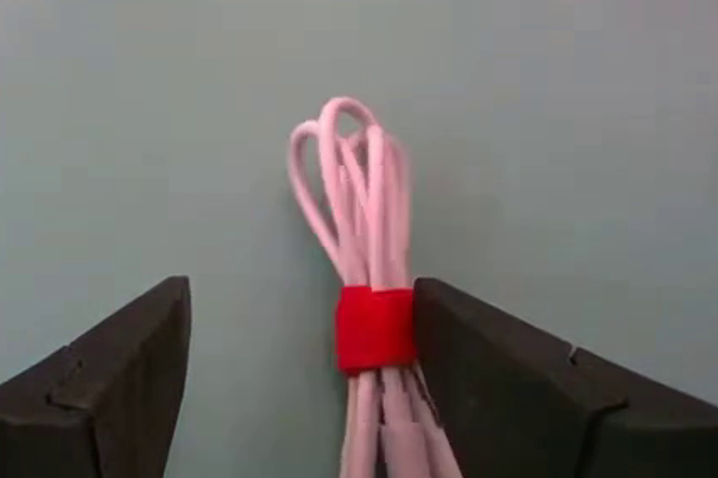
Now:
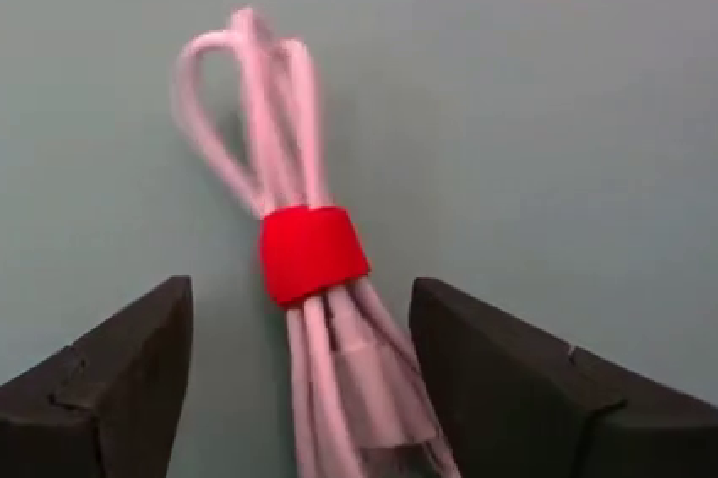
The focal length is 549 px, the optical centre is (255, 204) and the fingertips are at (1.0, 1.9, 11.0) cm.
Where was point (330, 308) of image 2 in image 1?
[382, 384]
